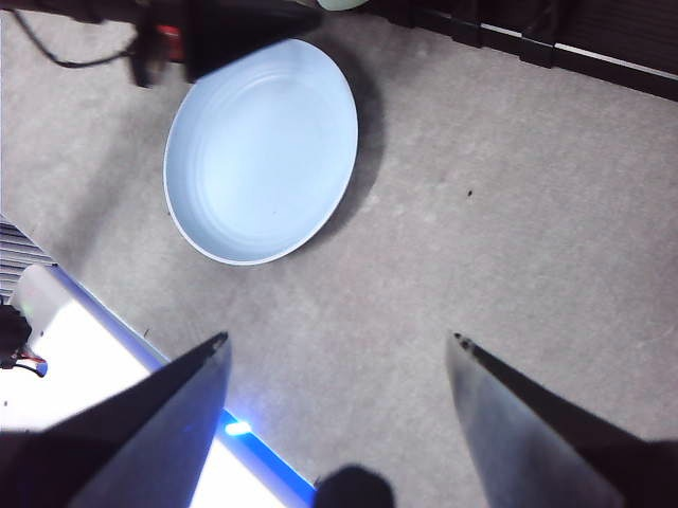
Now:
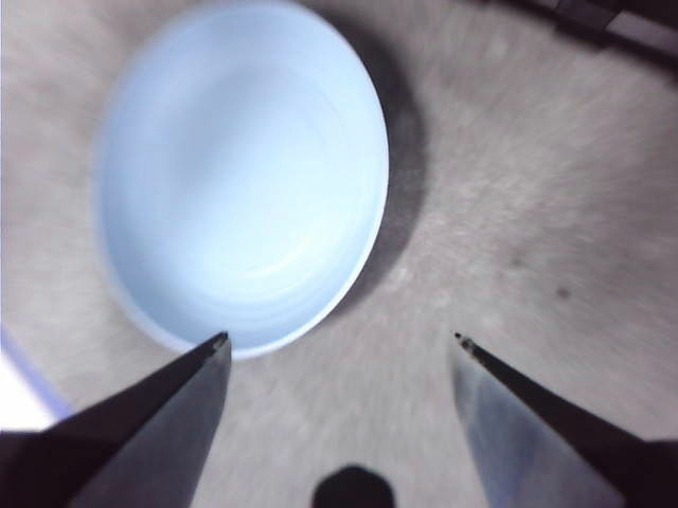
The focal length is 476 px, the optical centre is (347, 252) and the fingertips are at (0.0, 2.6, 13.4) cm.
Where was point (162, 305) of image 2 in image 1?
[218, 246]
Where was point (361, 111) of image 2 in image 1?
[340, 99]
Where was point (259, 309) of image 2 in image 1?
[279, 237]
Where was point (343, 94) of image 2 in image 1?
[329, 90]
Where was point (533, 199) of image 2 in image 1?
[449, 139]
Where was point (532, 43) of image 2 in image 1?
[440, 48]
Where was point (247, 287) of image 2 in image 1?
[271, 226]
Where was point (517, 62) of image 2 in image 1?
[433, 60]
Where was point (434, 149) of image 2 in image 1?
[388, 119]
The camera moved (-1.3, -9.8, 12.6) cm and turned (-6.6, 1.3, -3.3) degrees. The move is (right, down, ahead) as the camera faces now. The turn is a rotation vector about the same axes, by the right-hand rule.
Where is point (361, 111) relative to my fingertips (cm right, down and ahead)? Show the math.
Match in image 1: (340, 99)
Lens distortion: small
Without the rotation = (340, 99) rotated by (6.6, -1.3, 3.3) degrees = (339, 35)
Disparity in y = 35 - 111 = -76 px
Pixels from centre = 35 - 252 = -217 px
Depth = (focal length * move down - pixels from centre * move ahead) / disparity = (476 * (-9.8) - (-217) * 12.6) / (-76) = (-4664.8 - (-2734.2)) / (-76) = -1930.6 / (-76) = 25.4 cm
Right of the camera = (x - centre x) * depth / focal length = (361 - 347) * 25.4 / 476 = 0.7 cm
Down from the camera = (y - centre y) * depth / focal length = (111 - 252) * 25.4 / 476 = -7.5 cm
Offset = (right, down, depth) - fingertips = (0.7, -7.5, 25.4) - (0.0, 2.6, 13.4) = (0.7, -10.1, 12.0) cm
Would the fingertips close on that exact spot? no
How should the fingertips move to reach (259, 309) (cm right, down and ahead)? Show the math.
Match in image 1: (279, 237)
Lens distortion: small
Without the rotation = (279, 237) rotated by (6.6, -1.3, 3.3) degrees = (270, 177)
Disparity in y = 177 - 309 = -132 px
Pixels from centre = 177 - 252 = -75 px
Depth = (focal length * move down - pixels from centre * move ahead) / disparity = (476 * (-9.8) - (-75) * 12.6) / (-132) = (-4664.8 - (-945)) / (-132) = -3719.8 / (-132) = 28.2 cm
Right of the camera = (x - centre x) * depth / focal length = (259 - 347) * 28.2 / 476 = -5.2 cm
Down from the camera = (y - centre y) * depth / focal length = (309 - 252) * 28.2 / 476 = 3.4 cm
Offset = (right, down, depth) - fingertips = (-5.2, 3.4, 28.2) - (0.0, 2.6, 13.4) = (-5.2, 0.8, 14.8) cm
Would the fingertips close on that exact spot? no
